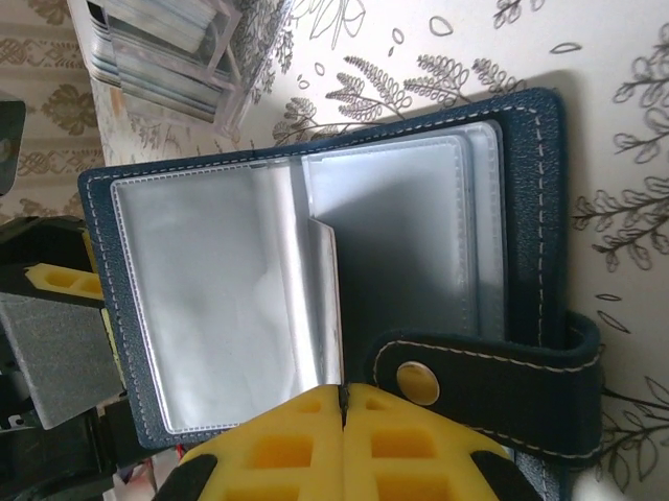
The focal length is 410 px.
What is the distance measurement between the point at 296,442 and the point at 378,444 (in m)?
0.014

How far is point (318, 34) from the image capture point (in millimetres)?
124

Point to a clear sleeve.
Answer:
(230, 303)

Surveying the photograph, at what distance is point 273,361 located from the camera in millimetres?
131

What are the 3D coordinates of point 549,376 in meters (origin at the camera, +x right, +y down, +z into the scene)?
(0.035, 0.021, 0.067)

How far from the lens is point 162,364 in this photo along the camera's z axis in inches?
5.25

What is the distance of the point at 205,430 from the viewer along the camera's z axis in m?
0.140

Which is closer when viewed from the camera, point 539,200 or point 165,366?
point 539,200

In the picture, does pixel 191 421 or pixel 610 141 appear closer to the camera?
pixel 610 141

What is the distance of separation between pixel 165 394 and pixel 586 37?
0.483 ft

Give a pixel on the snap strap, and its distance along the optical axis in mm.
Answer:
(502,365), 73 mm

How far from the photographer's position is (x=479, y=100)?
85 mm

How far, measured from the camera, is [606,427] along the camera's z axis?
77 millimetres

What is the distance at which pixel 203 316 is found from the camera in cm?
12.9

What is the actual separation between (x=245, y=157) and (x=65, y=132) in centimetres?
59.1

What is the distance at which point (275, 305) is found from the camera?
0.125m

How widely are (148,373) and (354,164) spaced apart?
96mm

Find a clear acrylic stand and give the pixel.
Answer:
(246,89)

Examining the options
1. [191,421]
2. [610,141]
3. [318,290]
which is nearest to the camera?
[610,141]

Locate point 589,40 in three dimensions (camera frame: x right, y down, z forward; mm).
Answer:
(42, -35, 67)
